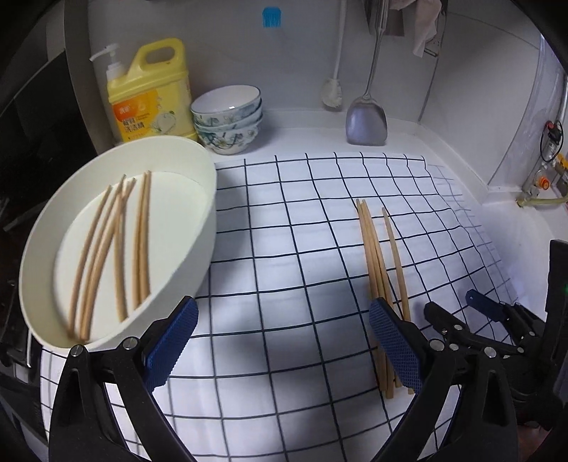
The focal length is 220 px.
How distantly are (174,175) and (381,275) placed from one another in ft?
0.977

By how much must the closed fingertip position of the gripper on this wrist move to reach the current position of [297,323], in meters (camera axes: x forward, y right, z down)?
(0.058, 0.012, 0.043)

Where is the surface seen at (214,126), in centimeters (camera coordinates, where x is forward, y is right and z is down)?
(28.4, -10.3, -16.6)

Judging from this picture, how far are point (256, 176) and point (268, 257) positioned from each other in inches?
5.18

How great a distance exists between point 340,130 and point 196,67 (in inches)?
12.85

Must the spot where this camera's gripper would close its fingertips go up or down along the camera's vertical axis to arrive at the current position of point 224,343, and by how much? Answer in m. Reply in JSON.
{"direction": "down", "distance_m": 0.059}

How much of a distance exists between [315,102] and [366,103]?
0.109 m

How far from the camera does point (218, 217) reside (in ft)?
0.854

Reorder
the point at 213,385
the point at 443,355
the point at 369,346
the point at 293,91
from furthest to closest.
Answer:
1. the point at 293,91
2. the point at 369,346
3. the point at 213,385
4. the point at 443,355

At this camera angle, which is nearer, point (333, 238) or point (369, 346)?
point (369, 346)

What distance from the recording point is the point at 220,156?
0.346 m

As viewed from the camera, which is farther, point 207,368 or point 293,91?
point 293,91

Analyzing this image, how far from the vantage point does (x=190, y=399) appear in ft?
0.449

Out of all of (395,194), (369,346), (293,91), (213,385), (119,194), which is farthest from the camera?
(293,91)

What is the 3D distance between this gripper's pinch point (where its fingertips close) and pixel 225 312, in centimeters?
8.8

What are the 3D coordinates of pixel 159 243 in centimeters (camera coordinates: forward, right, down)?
(20.7, -13.4, 0.6)

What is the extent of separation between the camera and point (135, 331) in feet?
0.372

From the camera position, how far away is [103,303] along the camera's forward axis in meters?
0.159

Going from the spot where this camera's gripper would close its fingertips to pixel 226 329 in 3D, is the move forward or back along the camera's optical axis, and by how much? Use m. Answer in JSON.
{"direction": "forward", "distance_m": 0.050}

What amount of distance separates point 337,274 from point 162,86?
1.168ft

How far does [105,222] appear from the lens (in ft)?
0.719

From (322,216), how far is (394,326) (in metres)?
0.198

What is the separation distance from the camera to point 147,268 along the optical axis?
188mm

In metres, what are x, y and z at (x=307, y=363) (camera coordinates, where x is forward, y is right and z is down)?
(0.167, 0.020, 0.109)

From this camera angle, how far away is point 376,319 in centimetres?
10.1

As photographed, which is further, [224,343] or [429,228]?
[429,228]

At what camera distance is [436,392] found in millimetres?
41
